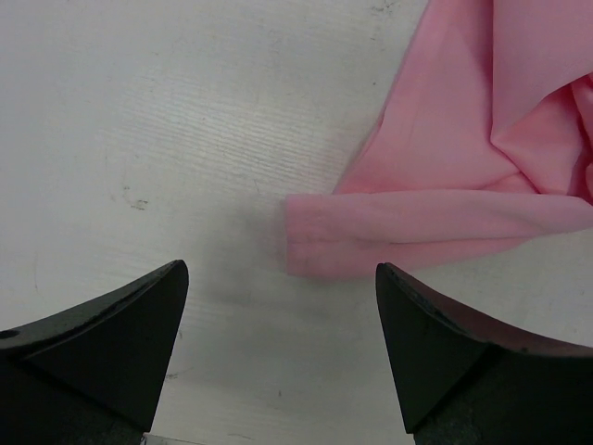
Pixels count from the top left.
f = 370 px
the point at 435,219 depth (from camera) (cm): 20
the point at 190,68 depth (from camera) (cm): 21
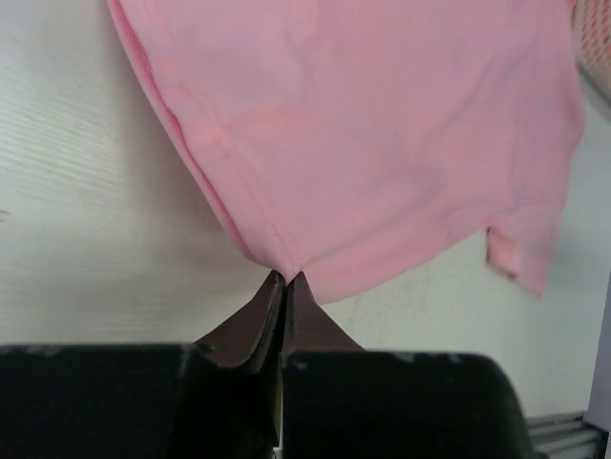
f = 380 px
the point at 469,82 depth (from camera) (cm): 32
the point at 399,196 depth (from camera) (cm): 27
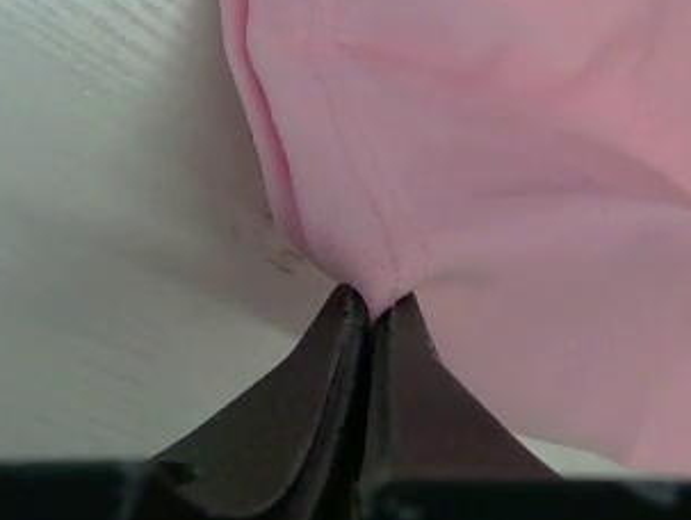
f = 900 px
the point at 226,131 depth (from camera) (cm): 22
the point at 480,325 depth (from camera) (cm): 24
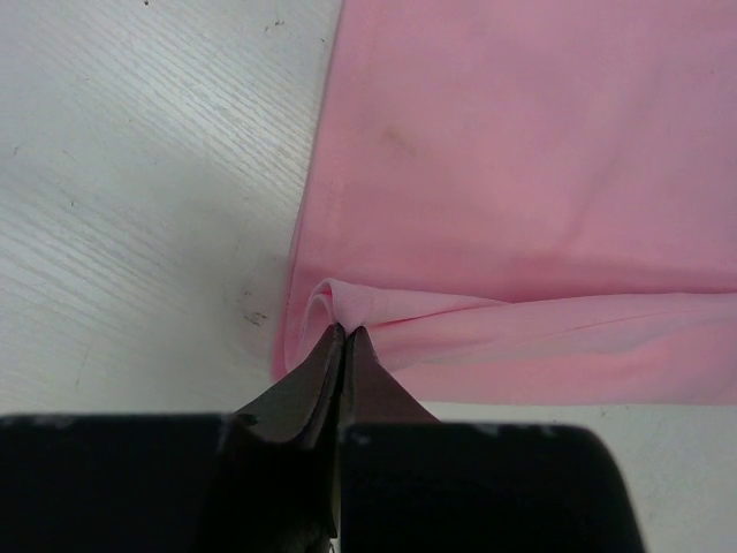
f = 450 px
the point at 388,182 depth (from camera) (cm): 21
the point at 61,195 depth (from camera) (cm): 17
